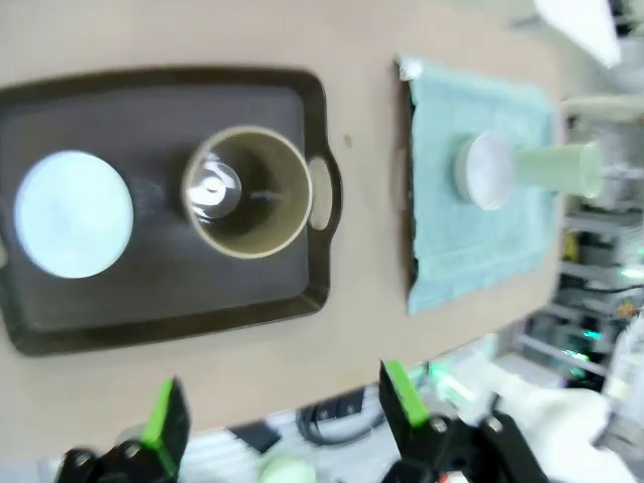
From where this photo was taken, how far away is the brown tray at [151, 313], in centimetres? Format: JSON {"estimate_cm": 37.7}
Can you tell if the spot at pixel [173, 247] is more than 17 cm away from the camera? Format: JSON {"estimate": true}
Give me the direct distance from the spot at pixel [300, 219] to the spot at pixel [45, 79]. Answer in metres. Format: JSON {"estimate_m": 0.293}
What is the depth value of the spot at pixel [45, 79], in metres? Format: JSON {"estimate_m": 0.263}
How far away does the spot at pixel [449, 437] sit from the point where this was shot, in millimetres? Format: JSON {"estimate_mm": 89}
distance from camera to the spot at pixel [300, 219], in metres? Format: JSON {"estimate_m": 0.260}
